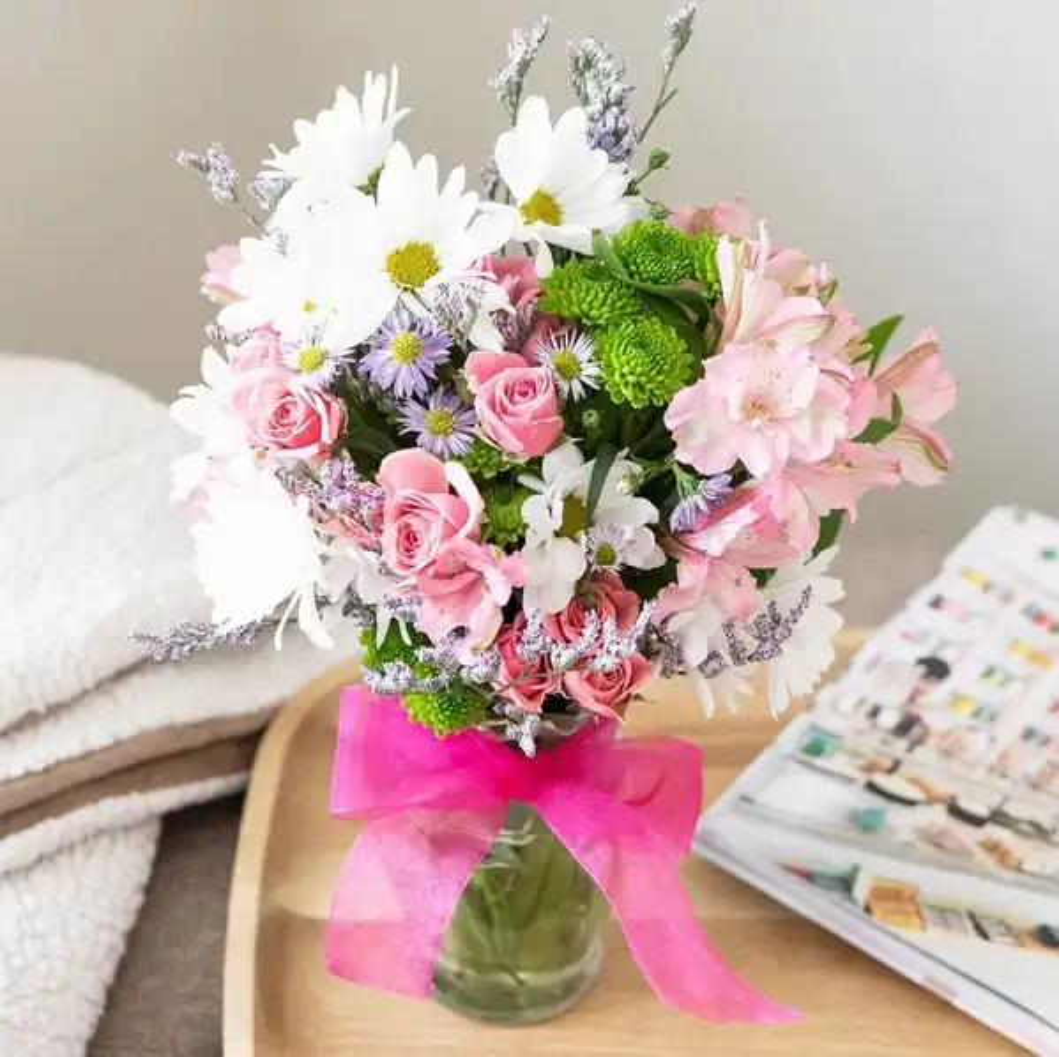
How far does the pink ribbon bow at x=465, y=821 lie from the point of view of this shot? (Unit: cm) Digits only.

93.4

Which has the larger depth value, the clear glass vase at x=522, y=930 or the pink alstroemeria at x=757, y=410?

clear glass vase

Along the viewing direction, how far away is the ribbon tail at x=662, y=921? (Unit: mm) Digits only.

942

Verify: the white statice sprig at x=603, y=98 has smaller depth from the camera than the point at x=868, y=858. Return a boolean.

True

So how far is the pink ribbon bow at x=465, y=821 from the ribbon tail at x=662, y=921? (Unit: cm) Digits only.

9.5

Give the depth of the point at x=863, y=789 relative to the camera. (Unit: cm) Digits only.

110.8

